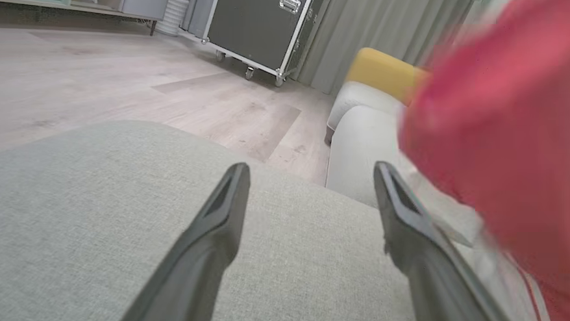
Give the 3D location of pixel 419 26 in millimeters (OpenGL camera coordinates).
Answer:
(1454, 1442, -3256)

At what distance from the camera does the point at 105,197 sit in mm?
304

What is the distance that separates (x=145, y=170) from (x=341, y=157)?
0.745 m

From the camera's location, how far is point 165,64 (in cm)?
211.8

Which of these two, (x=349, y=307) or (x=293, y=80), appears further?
(x=293, y=80)

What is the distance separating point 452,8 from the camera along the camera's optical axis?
3154mm

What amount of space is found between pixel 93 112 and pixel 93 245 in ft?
3.651

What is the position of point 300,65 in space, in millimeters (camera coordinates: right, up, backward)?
(178, 1078, -3554)

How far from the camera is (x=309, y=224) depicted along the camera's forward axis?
0.369 m

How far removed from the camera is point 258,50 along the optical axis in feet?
8.361

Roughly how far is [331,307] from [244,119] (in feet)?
5.083

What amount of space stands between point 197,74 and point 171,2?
1.122 m

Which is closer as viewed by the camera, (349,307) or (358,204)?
(349,307)

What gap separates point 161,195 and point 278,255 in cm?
13.3

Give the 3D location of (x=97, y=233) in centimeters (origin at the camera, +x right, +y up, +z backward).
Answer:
(-14.9, -5.8, -26.3)

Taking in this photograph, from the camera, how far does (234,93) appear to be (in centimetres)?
213.6

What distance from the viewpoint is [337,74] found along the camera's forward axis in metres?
3.541

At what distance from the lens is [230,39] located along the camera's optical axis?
2556 millimetres

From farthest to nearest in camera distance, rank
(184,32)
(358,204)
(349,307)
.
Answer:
(184,32) → (358,204) → (349,307)

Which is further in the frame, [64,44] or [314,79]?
[314,79]

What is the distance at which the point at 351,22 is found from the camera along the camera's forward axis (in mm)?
3347

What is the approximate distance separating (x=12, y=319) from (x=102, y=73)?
1.619m

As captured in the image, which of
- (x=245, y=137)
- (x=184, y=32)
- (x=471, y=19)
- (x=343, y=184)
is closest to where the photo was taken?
(x=343, y=184)
